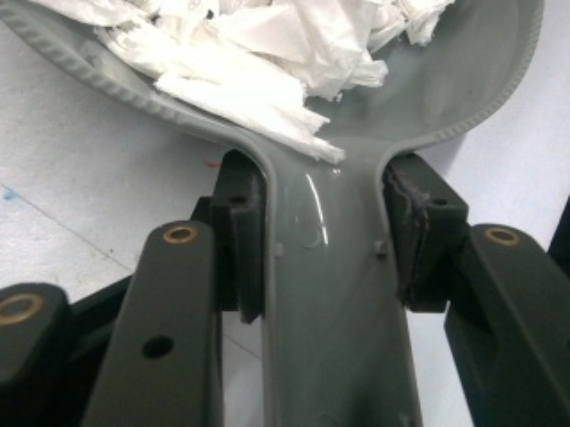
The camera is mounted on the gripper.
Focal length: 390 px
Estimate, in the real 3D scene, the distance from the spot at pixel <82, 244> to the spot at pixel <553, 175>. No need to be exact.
About 173 mm
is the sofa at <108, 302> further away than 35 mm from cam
No sofa in this image
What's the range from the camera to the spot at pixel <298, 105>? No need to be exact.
About 103 mm
